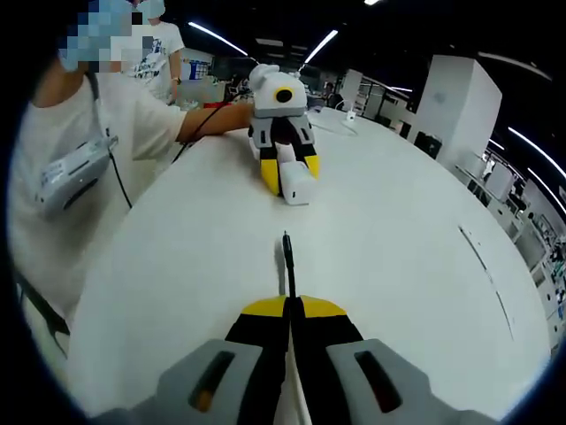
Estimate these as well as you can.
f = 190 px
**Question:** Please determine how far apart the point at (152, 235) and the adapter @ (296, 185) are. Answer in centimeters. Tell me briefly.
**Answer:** 17 cm

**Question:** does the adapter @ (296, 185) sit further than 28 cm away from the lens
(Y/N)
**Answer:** N

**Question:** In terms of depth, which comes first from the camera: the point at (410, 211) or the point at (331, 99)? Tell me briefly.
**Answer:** The point at (410, 211), it seems.

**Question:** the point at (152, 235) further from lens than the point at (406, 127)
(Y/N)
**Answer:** N

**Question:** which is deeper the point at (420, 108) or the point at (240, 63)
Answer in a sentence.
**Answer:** The point at (240, 63) is more distant.

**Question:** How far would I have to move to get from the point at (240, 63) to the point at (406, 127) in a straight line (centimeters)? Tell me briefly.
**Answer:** 536 cm

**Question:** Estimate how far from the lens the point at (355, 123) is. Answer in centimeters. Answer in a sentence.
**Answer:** Its depth is about 100 cm.

